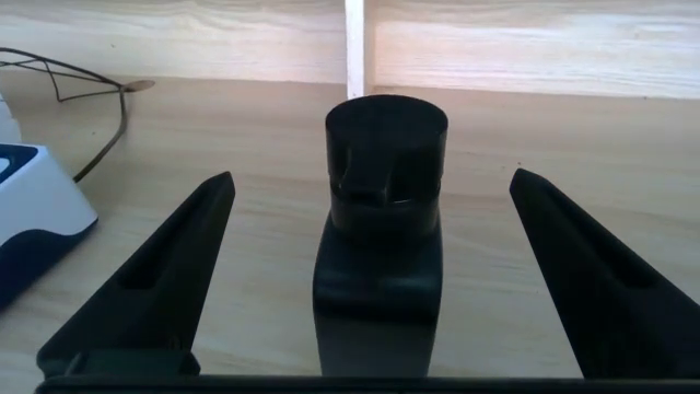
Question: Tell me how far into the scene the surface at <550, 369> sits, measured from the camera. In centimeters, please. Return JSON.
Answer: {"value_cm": 17.8}

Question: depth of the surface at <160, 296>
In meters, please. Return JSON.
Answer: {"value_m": 0.074}

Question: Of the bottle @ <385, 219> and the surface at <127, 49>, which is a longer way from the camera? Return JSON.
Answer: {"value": "surface at <127, 49>"}

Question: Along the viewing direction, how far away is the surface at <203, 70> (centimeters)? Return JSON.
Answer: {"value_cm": 52.2}

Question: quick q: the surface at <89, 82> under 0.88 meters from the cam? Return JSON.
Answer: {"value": true}

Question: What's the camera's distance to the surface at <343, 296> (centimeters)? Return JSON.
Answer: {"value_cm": 9.1}

